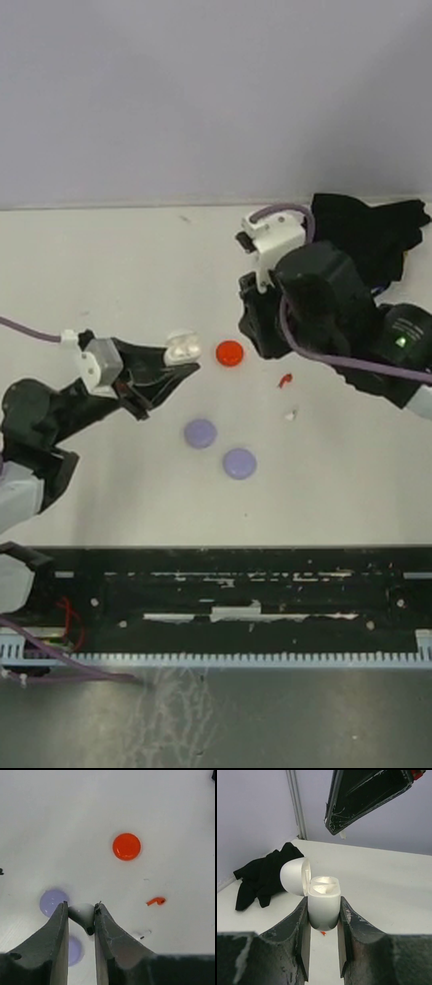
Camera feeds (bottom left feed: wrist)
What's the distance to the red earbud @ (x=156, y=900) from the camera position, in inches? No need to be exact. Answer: 17
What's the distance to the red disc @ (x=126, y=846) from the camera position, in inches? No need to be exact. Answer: 17
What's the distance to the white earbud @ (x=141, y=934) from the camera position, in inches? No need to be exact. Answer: 17
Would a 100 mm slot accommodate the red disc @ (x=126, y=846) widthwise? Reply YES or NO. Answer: YES
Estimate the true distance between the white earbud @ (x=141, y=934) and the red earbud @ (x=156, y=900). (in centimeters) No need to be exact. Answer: 6
